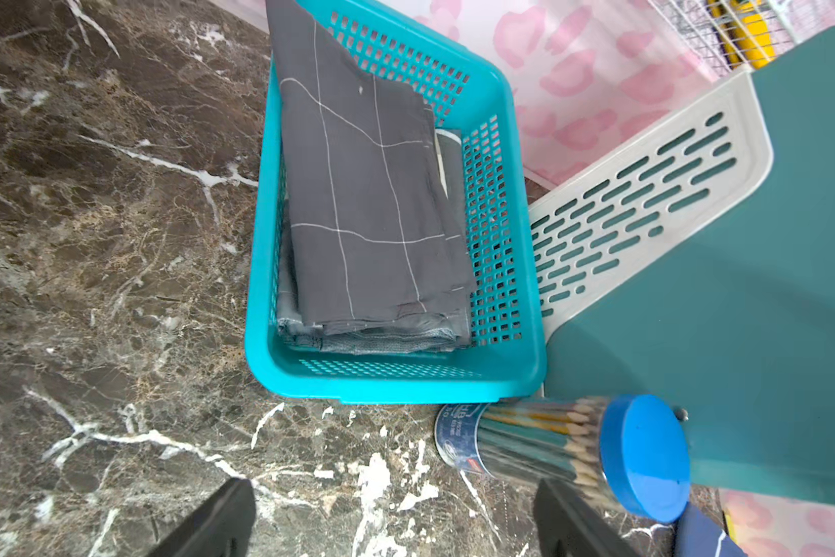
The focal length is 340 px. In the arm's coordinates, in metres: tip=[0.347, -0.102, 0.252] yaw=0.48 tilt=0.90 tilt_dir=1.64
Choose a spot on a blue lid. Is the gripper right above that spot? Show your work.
Blue lid: at (642, 437)
Spot straight below the gripper: (273, 450)
Offset right in the picture ≈ 0.179 m
Offset up in the picture ≈ 0.010 m
Picture right, in the arm's axes = (cos(yaw), sin(yaw)) = (cos(0.48), sin(0.48)) = (0.887, 0.462)
Picture up, in the arm's axes = (-sin(yaw), cos(yaw)) = (-0.462, 0.887)
Move = offset right · picture right + offset up · picture up = 0.179 · (0.887, 0.462) + 0.010 · (-0.462, 0.887) = (0.154, 0.092) m
Goal = tip + move = (0.347, -0.102) + (0.154, 0.092) = (0.501, -0.010) m
Distance to move = √(0.154² + 0.092²) = 0.179 m
Lined up (within 0.02 m)? 0.179 ≥ 0.02, so no
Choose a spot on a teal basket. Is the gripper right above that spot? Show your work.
Teal basket: at (511, 332)
Spot straight below the gripper: (273, 450)
Offset right in the picture ≈ 0.200 m
Offset up in the picture ≈ 0.100 m
Picture right, in the arm's axes = (cos(yaw), sin(yaw)) = (cos(0.48), sin(0.48)) = (0.887, 0.462)
Picture up, in the arm's axes = (-sin(yaw), cos(yaw)) = (-0.462, 0.887)
Move = offset right · picture right + offset up · picture up = 0.200 · (0.887, 0.462) + 0.100 · (-0.462, 0.887) = (0.131, 0.181) m
Goal = tip + move = (0.347, -0.102) + (0.131, 0.181) = (0.478, 0.079) m
Distance to move = √(0.131² + 0.181²) = 0.223 m
Lined up (within 0.02 m)? 0.223 ≥ 0.02, so no
